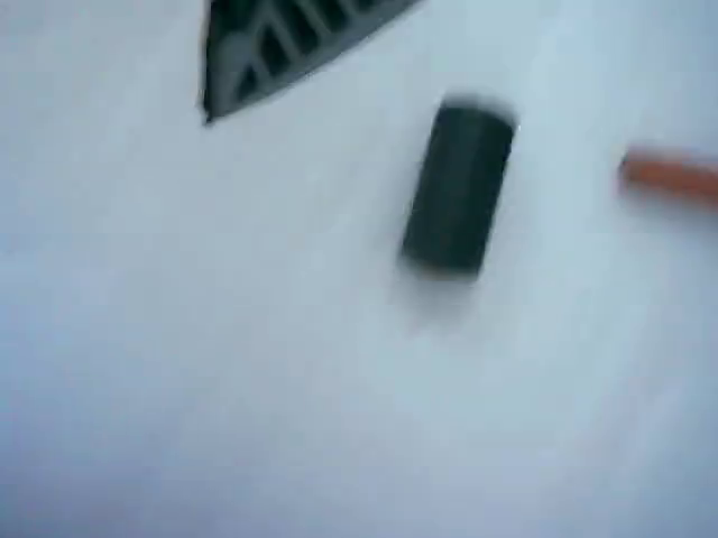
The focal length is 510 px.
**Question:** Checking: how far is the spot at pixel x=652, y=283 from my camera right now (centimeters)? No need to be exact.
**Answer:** 23 centimeters.

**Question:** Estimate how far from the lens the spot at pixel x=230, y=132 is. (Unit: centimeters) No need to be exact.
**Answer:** Maybe 24 centimeters.

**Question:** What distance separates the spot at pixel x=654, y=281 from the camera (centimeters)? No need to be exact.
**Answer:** It's 23 centimeters away.

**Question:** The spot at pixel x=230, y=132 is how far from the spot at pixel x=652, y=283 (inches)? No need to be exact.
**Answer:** It comes to 8 inches.

